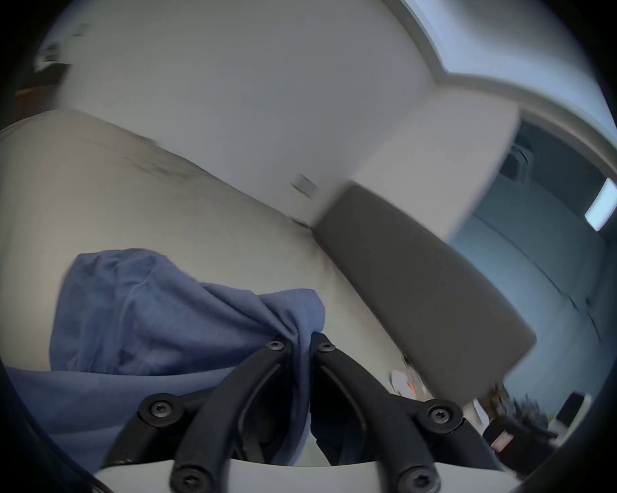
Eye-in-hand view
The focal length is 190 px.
Tell me if point (310, 190) is beyond 0.61 metres from the camera. True or false?
Answer:
true
Camera distance of point (316, 355) (metres)? Roughly is fine.
Answer:
around 0.08 metres
Which sits further from the lens, point (350, 124) or point (420, 211)?
Answer:
point (350, 124)
Camera-to-point (276, 143) range (metres)? Roughly is fine.
Answer:
around 1.05 metres
